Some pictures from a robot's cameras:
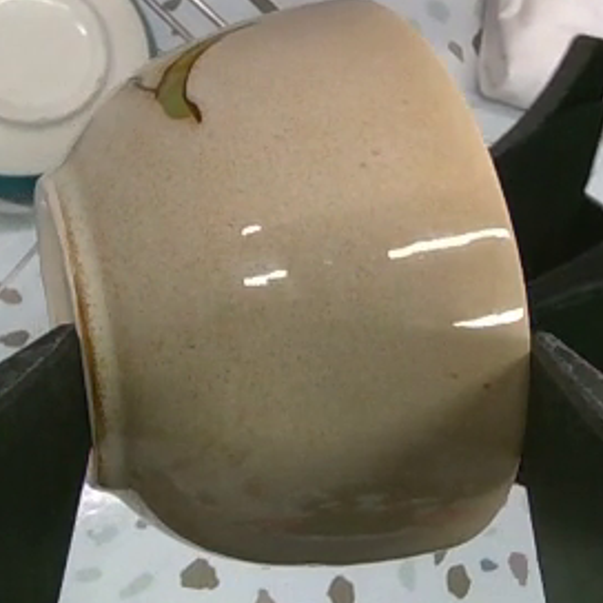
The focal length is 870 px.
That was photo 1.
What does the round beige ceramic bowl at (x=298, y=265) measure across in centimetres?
About 6.9 centimeters.
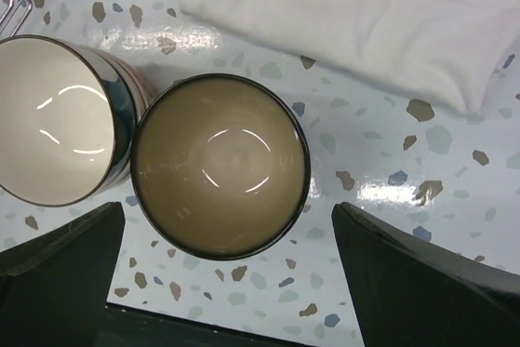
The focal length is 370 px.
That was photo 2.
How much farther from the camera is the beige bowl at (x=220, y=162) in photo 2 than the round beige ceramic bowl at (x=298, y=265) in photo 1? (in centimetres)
16.6 centimeters.
